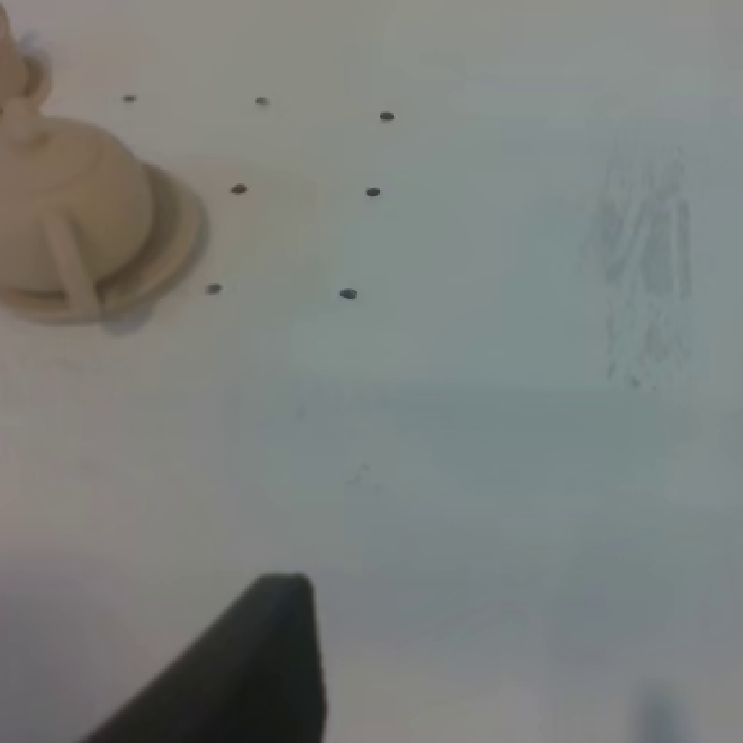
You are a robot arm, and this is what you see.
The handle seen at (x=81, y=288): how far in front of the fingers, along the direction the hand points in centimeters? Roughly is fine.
Around 33 cm
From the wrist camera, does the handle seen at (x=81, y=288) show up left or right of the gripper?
Left
